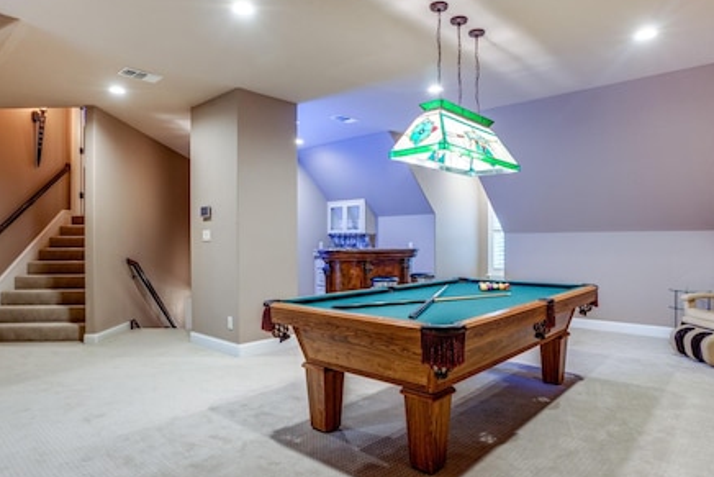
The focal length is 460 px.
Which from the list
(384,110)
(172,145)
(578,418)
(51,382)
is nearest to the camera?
(578,418)

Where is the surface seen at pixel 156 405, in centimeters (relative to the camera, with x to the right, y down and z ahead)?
(-143, 119, 329)

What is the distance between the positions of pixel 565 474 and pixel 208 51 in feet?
12.6

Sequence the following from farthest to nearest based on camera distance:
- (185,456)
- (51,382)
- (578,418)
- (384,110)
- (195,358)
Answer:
(384,110) > (195,358) > (51,382) > (578,418) > (185,456)

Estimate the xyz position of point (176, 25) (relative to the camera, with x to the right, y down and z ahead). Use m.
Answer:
(-1.28, -1.51, 3.32)

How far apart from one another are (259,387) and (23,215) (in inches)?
192

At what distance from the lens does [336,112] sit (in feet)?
19.0

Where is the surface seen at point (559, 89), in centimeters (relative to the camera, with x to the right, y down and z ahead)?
(211, -155, 479)

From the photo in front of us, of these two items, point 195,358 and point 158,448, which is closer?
point 158,448

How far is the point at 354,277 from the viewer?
7417 mm

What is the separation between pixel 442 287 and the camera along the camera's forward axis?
3912mm

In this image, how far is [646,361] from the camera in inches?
171

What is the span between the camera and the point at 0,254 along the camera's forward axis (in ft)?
19.7

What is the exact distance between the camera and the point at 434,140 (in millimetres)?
2982

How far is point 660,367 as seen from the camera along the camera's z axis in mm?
4121

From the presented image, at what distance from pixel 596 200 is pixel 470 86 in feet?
7.66

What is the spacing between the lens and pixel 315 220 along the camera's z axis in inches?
343

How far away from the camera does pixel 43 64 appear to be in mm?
4079

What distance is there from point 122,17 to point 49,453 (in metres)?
2.77

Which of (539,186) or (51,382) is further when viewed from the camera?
(539,186)

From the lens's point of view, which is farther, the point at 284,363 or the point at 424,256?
the point at 424,256

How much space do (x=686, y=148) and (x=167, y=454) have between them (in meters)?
5.42

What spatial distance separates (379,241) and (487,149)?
523 cm
